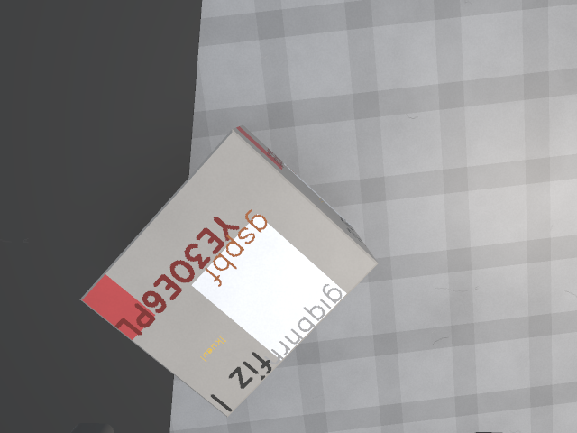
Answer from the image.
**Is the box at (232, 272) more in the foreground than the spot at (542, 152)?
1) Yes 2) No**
1)

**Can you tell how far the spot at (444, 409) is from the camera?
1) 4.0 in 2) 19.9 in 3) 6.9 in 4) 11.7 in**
4)

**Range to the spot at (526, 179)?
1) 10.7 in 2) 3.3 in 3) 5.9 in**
1)

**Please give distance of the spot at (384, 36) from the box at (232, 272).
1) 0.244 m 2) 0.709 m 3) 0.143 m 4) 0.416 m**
3)

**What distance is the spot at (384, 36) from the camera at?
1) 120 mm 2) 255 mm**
2)

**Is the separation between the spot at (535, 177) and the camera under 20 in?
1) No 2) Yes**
2)

